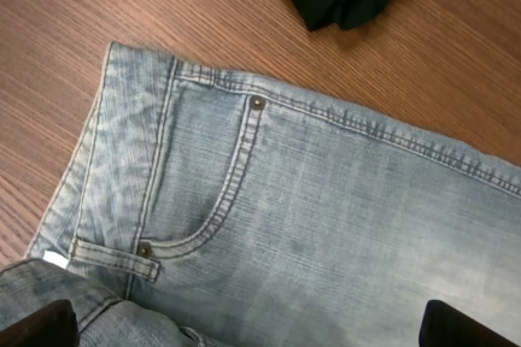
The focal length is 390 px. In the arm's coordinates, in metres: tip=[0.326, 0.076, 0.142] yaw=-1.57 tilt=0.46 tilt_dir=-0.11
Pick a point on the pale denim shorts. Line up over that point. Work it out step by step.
Pale denim shorts: pixel (271, 216)
Spot straight below the gripper: (237, 234)
Offset right in the picture: about 0.021 m
Offset up in the picture: about 0.013 m
Picture right, in the arm's axes = (cos(yaw), sin(yaw)) = (cos(-1.57), sin(-1.57)) = (0.001, -1.000)
Picture up, in the arm's axes = (-sin(yaw), cos(yaw)) = (1.000, 0.001)
Move = offset right * picture right + offset up * picture up = 0.021 * (0.001, -1.000) + 0.013 * (1.000, 0.001) = (0.013, -0.021) m
Goal = tip + move = (0.326, 0.076) + (0.013, -0.021) = (0.339, 0.055) m
Distance to move = sqrt(0.013^2 + (-0.021)^2) = 0.025 m
Already lined up (within 0.02 m)? 0.025 >= 0.02, so no
